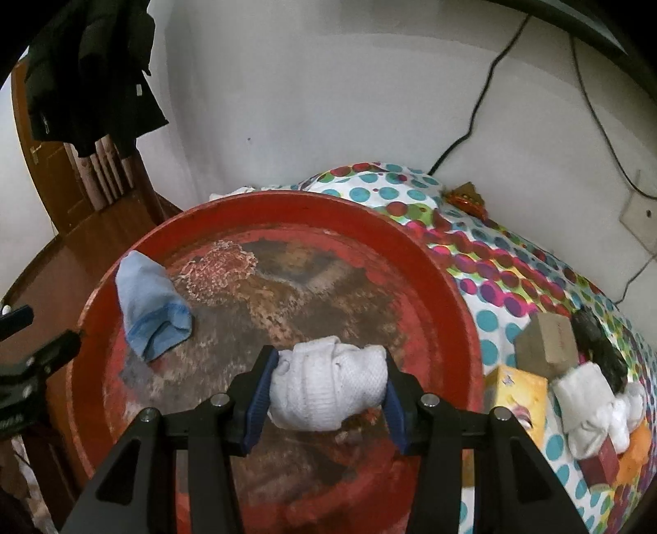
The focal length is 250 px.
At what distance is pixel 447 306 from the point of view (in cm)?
17.3

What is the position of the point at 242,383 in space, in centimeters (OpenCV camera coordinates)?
(-3.0, 3.7, 8.5)

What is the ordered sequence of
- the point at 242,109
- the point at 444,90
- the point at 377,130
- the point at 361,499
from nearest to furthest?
the point at 361,499 < the point at 444,90 < the point at 377,130 < the point at 242,109

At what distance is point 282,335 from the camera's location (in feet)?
0.628

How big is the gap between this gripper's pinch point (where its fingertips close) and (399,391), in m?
0.054

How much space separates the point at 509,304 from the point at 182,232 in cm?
35.6

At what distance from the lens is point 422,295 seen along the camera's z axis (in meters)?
0.205

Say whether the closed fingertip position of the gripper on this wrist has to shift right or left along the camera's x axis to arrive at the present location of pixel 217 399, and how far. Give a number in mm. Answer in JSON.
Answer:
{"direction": "left", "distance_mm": 37}

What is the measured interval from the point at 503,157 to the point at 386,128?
0.598 ft

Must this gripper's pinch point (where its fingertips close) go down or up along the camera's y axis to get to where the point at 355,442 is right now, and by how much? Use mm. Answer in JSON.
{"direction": "down", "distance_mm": 65}

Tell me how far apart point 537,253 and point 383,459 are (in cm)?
32.7

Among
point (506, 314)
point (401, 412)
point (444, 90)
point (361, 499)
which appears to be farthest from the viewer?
point (444, 90)

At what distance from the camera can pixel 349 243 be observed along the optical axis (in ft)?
0.851

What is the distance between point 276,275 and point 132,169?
87.4 cm

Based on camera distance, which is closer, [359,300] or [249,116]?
[359,300]

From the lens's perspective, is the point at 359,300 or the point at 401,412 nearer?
the point at 401,412

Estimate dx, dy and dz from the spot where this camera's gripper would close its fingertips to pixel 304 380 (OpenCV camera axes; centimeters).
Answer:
(-0.9, 0.2, -3.4)

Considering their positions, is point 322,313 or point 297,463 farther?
point 322,313

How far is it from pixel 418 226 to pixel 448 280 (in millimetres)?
110

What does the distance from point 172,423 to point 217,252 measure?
214mm

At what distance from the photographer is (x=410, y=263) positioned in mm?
214

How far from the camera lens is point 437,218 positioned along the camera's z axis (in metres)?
0.278

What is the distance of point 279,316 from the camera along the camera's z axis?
20.3 cm

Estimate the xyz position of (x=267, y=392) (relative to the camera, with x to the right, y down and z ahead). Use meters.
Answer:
(-0.023, 0.044, 0.094)

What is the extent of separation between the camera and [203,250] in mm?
255

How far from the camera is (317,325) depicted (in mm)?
197

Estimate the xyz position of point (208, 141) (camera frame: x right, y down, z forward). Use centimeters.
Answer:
(-37.1, -45.7, 65.6)
